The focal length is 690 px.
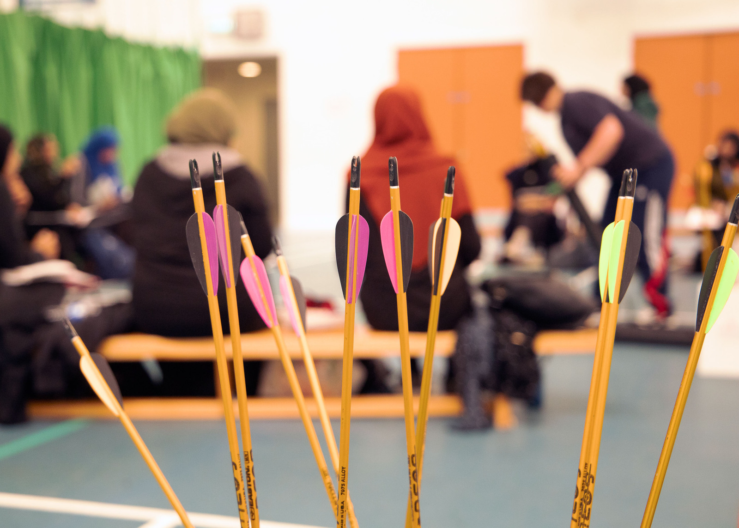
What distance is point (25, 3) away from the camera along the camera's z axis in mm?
6520

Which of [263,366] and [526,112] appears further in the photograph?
[526,112]

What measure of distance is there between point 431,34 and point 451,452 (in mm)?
8032

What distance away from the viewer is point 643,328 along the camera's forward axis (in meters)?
3.12

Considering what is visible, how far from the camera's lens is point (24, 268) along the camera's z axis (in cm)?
251

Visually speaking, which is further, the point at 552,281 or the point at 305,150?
the point at 305,150

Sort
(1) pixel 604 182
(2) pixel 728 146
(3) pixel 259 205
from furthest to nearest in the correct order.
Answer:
(1) pixel 604 182 → (2) pixel 728 146 → (3) pixel 259 205

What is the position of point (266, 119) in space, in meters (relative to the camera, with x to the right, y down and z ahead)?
(-1.83, -2.57, 12.35)

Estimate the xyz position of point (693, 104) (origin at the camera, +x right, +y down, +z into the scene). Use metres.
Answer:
(3.94, -1.93, 8.42)

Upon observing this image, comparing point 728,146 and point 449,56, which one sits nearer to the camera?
point 728,146

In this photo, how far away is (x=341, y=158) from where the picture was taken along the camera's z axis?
31.6 feet

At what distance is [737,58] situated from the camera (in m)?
8.25

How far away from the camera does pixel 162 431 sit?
210 centimetres

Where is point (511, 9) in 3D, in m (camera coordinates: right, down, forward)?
(1.80, -3.22, 8.79)

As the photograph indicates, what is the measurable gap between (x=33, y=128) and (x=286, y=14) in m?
4.36

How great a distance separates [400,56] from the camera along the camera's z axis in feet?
30.3

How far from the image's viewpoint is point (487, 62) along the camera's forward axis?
8969 mm

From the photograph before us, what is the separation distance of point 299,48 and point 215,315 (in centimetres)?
935

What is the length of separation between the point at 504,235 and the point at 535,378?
393 cm

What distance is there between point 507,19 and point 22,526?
8.56 m

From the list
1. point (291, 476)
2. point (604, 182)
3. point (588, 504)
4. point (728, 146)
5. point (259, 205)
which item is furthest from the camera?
point (604, 182)

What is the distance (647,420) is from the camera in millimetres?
2133

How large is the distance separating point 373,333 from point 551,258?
3.77 meters
